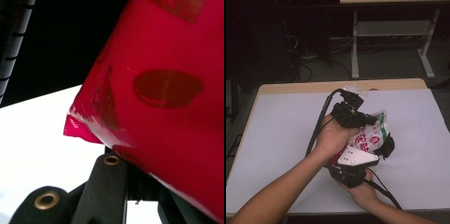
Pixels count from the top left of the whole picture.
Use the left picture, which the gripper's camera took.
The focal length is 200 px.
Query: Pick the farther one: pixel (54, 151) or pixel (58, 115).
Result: pixel (58, 115)
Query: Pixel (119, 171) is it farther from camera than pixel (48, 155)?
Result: no
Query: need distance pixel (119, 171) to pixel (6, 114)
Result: approx. 13.5 in
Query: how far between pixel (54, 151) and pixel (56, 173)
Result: approx. 1.5 in
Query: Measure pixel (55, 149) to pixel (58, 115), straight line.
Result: approx. 3.4 in
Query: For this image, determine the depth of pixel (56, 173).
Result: approx. 9.2 in
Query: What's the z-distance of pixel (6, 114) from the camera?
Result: approx. 14.2 in
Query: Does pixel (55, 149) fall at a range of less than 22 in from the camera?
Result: yes
